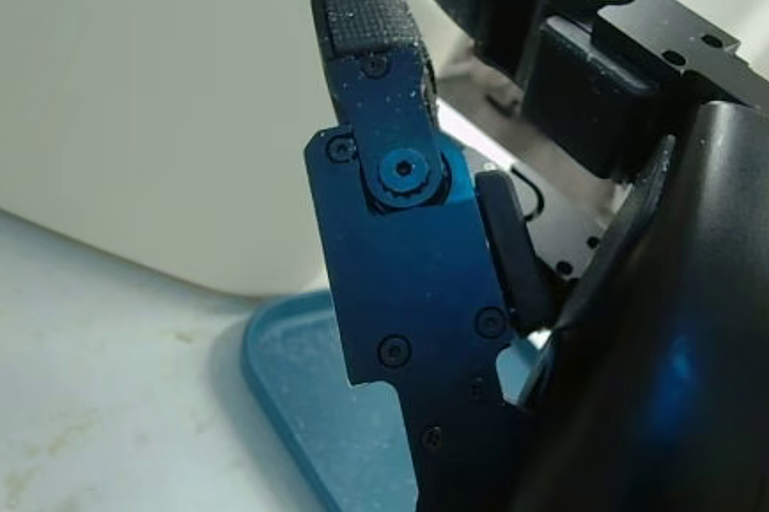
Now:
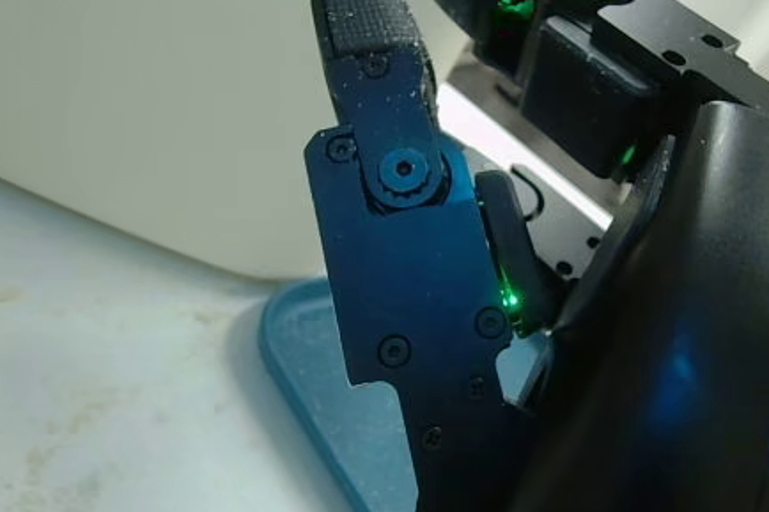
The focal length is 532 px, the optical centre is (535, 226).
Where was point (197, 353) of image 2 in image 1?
[178, 372]
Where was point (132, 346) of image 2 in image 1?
[112, 366]
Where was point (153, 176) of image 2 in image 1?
[133, 195]
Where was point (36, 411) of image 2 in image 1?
[15, 434]
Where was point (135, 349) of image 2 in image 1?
[115, 370]
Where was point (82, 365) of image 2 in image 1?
[61, 387]
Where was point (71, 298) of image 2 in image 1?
[51, 319]
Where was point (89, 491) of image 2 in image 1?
out of view
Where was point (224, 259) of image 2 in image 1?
[206, 277]
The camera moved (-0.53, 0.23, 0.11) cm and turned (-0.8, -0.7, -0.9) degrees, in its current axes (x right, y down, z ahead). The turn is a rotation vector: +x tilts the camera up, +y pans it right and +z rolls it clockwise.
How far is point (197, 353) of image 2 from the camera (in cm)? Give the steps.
In image 1: (178, 372)
Lens distortion: small
Corrected for the turn = (178, 372) rotated by (0.8, 0.7, 0.9) degrees = (186, 357)
Disparity in x = 186 − 197 = -11 px
Pixels from centre = 186 − 535 = -349 px
Depth = (focal length × move right − pixels from centre × move ahead) / disparity = (532 × (-0.53) − (-349) × 0.11) / (-11) = (-281.96 − (-38.39)) / (-11) = -243.57 / (-11) = 22.1 cm
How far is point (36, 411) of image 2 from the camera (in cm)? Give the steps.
In image 1: (15, 434)
Lens distortion: too large to triangulate
Depth by eye ≈ 17.3 cm
